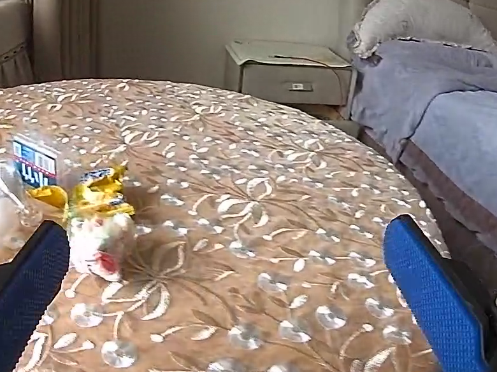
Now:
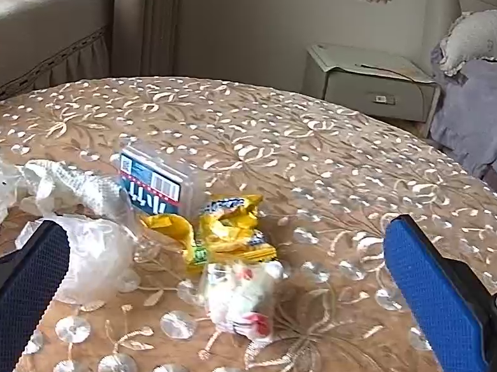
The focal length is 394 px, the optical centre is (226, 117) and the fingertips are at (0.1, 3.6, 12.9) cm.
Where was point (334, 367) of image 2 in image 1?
[181, 304]
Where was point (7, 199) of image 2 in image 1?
out of view
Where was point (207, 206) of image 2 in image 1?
[81, 178]
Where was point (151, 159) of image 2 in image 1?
[34, 141]
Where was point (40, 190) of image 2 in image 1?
out of view
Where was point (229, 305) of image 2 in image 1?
[83, 248]
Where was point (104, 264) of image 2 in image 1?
out of view
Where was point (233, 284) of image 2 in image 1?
[87, 231]
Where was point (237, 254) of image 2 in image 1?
[98, 211]
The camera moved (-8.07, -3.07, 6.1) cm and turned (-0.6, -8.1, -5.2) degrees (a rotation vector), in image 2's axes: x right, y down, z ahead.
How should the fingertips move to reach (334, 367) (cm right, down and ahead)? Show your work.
Same point in image 1: (181, 304)
Lens distortion: too large to triangulate
Depth by eye ≈ 21.7 cm
Right of the camera ≈ 7.2 cm
Down from the camera ≈ 16.9 cm
Offset = (right, down, depth) - fingertips = (7.2, 16.9, 21.7) - (0.1, 3.6, 12.9) = (7.1, 13.3, 8.8) cm
Between the fingers? no
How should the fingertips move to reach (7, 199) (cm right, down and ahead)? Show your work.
Same point in image 1: out of view, so can't triangulate
Depth by eye ≈ 27.1 cm
Right of the camera ≈ -17.3 cm
Down from the camera ≈ 6.5 cm
Offset = (right, down, depth) - fingertips = (-17.3, 6.5, 27.1) - (0.1, 3.6, 12.9) = (-17.4, 2.9, 14.2) cm
Between the fingers? no
